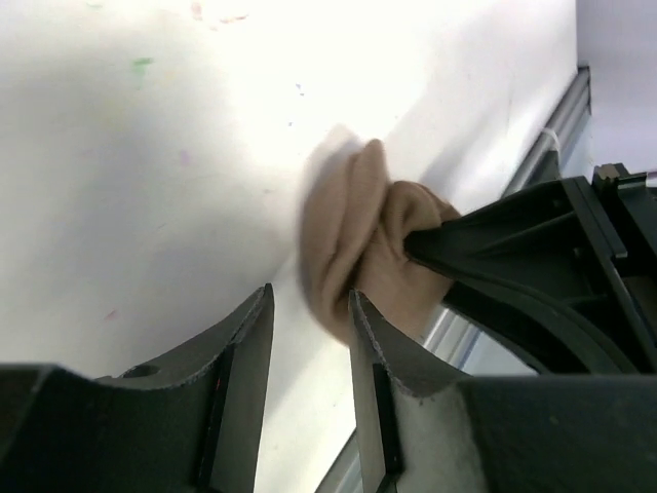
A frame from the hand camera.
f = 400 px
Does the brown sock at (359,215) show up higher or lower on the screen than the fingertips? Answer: In the photo, the brown sock at (359,215) appears higher than the fingertips.
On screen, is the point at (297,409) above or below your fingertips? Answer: The point at (297,409) appears below the fingertips in the picture.
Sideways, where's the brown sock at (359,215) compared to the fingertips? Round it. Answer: 2cm right, approximately.
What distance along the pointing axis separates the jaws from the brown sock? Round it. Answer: Still 5cm.
